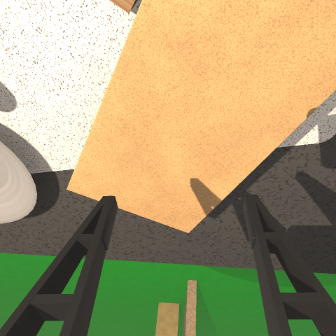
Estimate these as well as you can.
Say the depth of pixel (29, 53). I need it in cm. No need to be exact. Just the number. 24
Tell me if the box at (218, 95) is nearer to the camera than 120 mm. Nope
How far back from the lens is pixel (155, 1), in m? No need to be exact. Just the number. 0.15
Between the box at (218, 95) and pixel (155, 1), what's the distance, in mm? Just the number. 66
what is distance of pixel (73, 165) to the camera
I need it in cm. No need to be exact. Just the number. 32
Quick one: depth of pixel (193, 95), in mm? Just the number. 185
